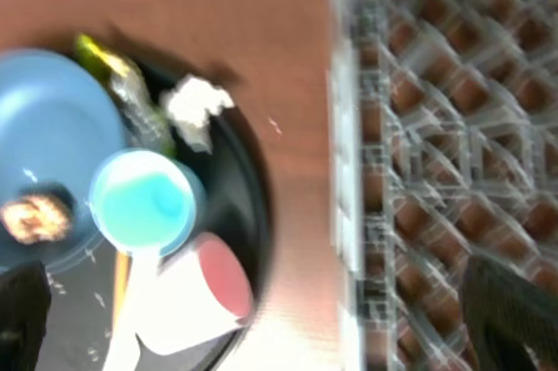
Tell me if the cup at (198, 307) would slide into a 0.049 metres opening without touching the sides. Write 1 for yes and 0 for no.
0

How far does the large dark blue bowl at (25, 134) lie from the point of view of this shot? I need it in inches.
16.3 inches

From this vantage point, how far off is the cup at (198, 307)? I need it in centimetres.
31.1 centimetres

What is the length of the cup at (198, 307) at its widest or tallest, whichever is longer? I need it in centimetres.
10.2 centimetres

